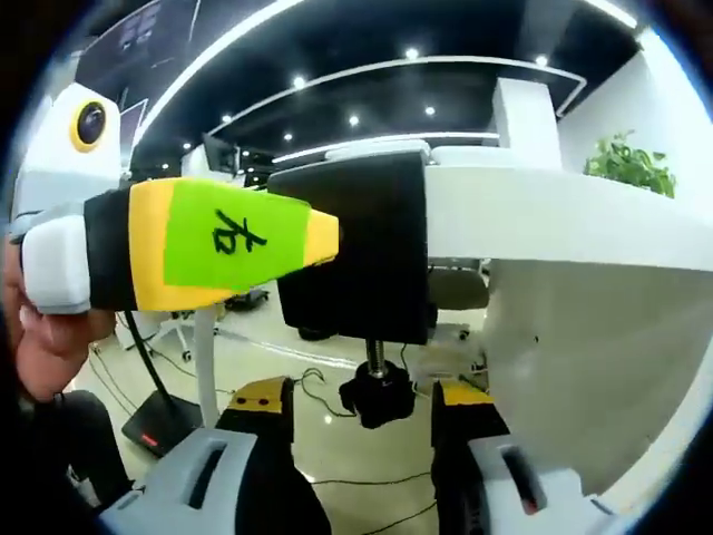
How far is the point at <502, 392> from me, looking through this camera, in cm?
roughly 63.9 cm
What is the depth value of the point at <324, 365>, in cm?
roughly 112.0 cm
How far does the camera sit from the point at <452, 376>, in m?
roughly 0.960 m
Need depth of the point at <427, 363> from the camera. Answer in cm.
roughly 107.3 cm
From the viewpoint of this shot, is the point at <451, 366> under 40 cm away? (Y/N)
N
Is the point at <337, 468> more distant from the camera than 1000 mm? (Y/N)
N
